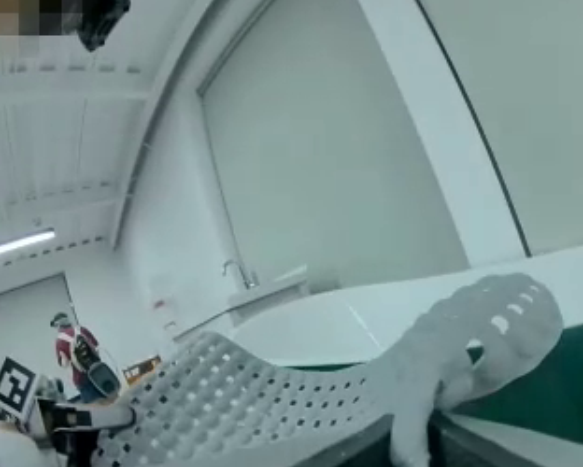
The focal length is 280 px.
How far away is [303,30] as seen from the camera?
4.968 ft

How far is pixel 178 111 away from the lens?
2444 mm

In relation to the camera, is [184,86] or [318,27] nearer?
[318,27]

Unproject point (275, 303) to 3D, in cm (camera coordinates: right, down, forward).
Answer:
(-8.2, 31.9, 133.8)

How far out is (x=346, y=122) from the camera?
1353 mm

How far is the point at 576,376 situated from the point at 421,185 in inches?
38.41

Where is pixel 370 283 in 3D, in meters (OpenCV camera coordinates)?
(0.383, 0.244, 1.360)

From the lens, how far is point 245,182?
6.700ft

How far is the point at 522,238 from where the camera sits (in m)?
0.708

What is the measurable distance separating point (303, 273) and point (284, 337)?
0.481 meters

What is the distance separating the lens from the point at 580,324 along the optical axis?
21.8 centimetres

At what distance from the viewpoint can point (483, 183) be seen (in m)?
0.788

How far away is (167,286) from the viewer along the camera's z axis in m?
2.824

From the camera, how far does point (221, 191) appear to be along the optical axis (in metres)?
2.278

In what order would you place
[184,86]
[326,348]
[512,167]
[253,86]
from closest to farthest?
[512,167], [326,348], [253,86], [184,86]

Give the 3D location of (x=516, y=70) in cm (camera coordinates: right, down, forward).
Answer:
(66.7, -58.7, 68.2)

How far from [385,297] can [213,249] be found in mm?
1503

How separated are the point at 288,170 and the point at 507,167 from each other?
1.193 m

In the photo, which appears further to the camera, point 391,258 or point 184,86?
point 184,86

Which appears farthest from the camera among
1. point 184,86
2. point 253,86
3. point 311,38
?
point 184,86

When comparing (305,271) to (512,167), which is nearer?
(512,167)

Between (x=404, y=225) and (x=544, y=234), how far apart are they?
605mm

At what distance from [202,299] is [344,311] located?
1.788 metres
